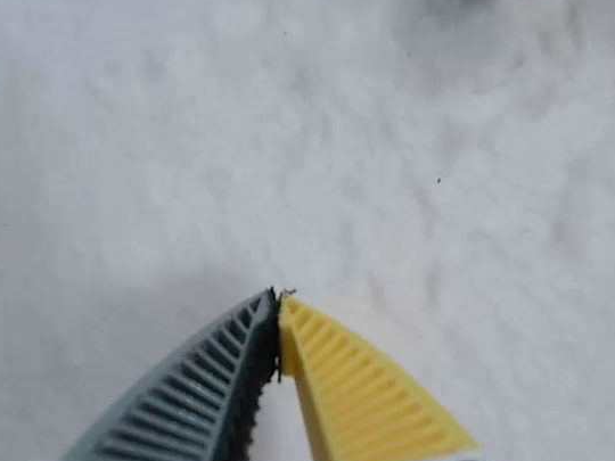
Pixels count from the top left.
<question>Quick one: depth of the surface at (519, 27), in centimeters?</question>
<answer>16.2 centimeters.</answer>
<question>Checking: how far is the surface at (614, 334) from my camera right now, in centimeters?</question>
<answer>14.6 centimeters.</answer>
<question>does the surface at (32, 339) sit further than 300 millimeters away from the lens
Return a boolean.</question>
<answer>False</answer>
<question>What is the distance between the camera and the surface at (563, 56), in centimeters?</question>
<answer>16.0 centimeters.</answer>
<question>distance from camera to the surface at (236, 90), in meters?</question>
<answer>0.163 meters.</answer>
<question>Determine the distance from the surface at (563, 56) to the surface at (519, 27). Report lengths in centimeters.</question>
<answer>1.6 centimeters.</answer>
